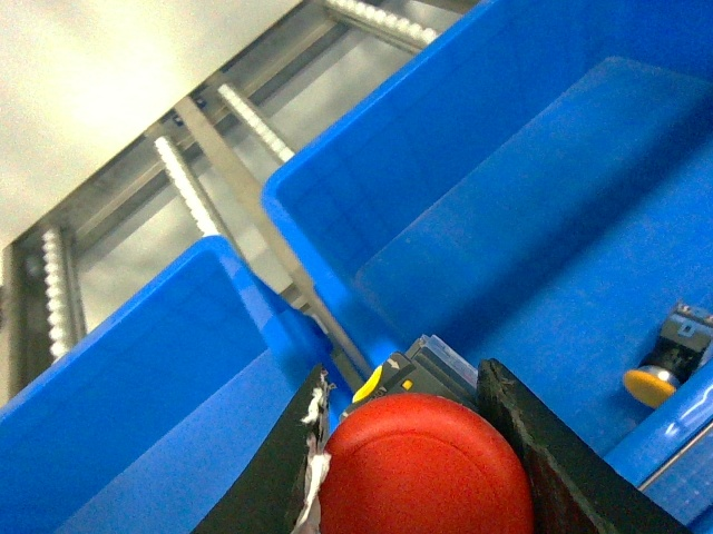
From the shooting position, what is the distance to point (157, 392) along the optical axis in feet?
1.456

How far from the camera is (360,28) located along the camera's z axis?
877mm

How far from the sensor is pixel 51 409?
38.9 centimetres

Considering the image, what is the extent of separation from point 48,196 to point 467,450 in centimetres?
105.3

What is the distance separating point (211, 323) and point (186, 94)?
67.4 centimetres

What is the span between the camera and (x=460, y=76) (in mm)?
413

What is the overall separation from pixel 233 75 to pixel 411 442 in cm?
100.1

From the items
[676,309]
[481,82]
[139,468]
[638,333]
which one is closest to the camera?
[676,309]

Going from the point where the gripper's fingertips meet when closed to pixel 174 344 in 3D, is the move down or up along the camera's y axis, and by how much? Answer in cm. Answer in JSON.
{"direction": "down", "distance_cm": 3.9}

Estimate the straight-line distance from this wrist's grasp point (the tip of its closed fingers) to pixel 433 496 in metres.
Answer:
0.030

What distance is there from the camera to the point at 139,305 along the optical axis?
37.3cm

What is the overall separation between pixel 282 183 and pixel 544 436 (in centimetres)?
33.8

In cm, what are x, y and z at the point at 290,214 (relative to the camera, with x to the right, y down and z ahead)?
(-6.1, -5.1, 36.0)

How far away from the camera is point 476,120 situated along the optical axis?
1.507 ft

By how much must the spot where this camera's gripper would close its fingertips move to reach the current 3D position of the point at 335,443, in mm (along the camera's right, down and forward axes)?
(-14, 7, -21)

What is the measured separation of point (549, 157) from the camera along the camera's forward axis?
0.477 meters

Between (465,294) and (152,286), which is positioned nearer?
(152,286)

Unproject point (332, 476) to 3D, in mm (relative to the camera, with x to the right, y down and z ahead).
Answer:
(-6, 34, 77)

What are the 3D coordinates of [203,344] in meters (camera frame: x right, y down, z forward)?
(-0.158, 0.065, 0.435)

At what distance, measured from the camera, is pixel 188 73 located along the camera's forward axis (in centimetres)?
89.3

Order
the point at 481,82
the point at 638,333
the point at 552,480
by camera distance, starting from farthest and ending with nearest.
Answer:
1. the point at 481,82
2. the point at 638,333
3. the point at 552,480

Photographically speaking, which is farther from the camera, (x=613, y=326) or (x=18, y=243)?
(x=18, y=243)

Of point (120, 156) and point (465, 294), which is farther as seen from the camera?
point (120, 156)

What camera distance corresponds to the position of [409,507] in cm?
7.3

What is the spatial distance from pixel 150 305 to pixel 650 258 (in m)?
0.429

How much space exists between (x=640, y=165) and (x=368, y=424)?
1.523 feet

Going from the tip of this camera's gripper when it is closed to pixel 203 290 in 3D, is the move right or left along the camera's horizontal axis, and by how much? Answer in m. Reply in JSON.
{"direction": "left", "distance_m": 0.153}
